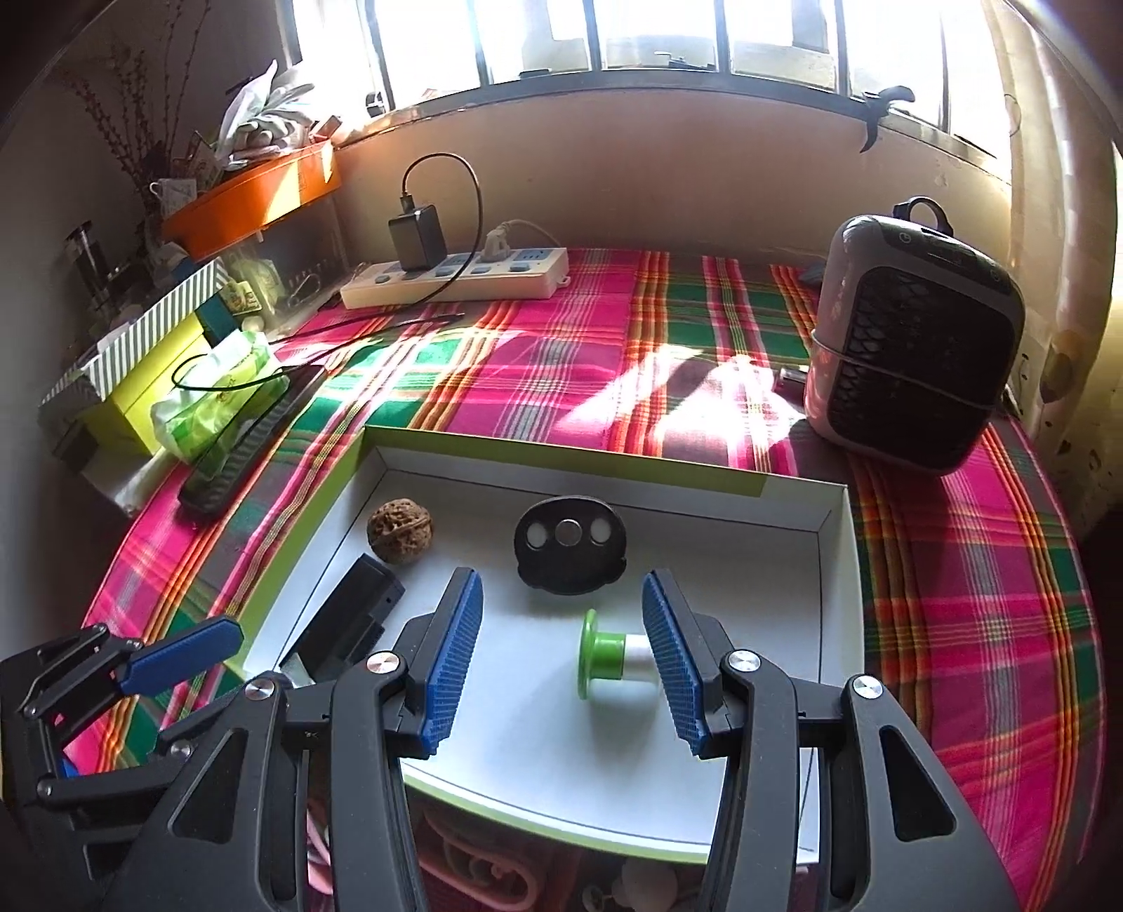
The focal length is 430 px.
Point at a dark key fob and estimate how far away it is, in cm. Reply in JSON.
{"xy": [570, 543], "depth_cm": 17.1}
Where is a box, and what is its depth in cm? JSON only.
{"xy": [762, 552], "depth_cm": 17.7}
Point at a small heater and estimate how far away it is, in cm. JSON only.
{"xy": [918, 334], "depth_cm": 14.0}
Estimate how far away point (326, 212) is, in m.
0.462
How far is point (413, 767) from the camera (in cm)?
13.2
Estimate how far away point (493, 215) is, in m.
0.474
